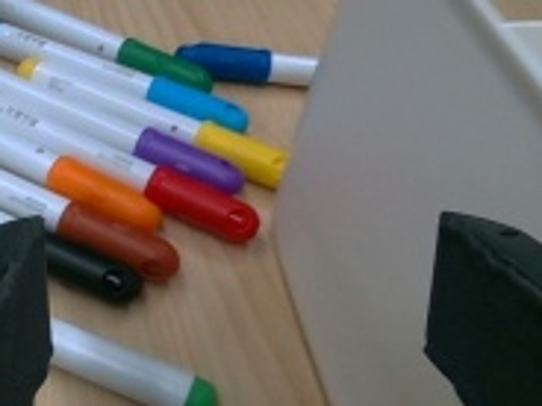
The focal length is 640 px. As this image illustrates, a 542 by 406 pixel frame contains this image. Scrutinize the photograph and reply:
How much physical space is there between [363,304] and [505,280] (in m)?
0.107

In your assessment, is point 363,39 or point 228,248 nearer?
point 363,39

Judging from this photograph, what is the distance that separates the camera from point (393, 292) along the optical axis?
0.170 m

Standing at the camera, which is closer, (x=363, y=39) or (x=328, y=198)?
(x=363, y=39)

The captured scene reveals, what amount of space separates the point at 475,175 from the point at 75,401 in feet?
0.478

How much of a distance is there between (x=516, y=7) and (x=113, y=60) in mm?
267

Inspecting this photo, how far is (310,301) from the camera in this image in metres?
0.222

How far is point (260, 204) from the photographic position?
27.6 centimetres

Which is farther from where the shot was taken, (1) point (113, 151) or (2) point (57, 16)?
(2) point (57, 16)

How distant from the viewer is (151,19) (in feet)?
1.121

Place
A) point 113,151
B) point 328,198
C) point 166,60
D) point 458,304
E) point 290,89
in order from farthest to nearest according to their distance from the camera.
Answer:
point 290,89, point 166,60, point 113,151, point 328,198, point 458,304

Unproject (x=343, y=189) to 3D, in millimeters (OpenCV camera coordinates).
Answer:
(20, -4, 190)

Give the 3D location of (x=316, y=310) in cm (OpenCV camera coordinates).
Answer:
(1.5, 3.6, 21.7)

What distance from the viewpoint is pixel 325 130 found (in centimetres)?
19.7

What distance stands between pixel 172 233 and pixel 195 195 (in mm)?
19

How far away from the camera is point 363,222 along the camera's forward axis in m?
0.180

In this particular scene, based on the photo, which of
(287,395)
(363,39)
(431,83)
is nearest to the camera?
(431,83)

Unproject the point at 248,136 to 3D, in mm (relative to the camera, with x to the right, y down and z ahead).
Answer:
(-11, -31, 301)

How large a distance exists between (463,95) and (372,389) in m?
0.093

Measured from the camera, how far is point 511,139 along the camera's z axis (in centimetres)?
12.0

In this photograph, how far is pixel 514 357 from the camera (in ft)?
0.262

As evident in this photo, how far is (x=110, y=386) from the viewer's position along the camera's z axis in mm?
204

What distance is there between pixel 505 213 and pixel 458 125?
0.021 meters
